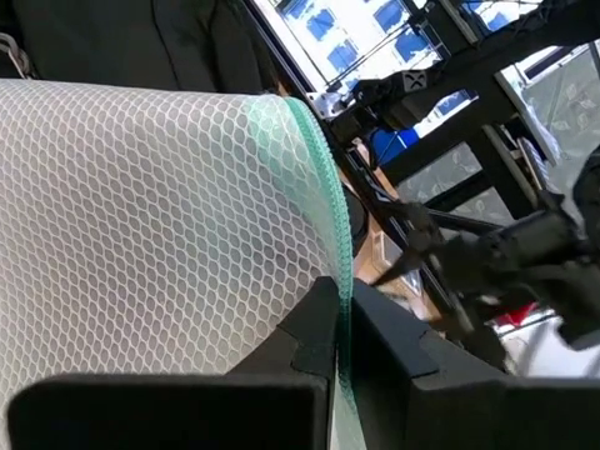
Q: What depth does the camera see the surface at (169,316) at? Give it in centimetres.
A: 13.0 centimetres.
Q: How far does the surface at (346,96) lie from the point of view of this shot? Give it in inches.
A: 26.5 inches.
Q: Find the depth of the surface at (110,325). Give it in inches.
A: 5.3 inches.
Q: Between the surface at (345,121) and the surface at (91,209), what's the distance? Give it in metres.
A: 0.557 metres.
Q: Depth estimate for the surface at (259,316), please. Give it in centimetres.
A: 12.3 centimetres.
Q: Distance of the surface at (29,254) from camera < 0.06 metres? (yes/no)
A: No.
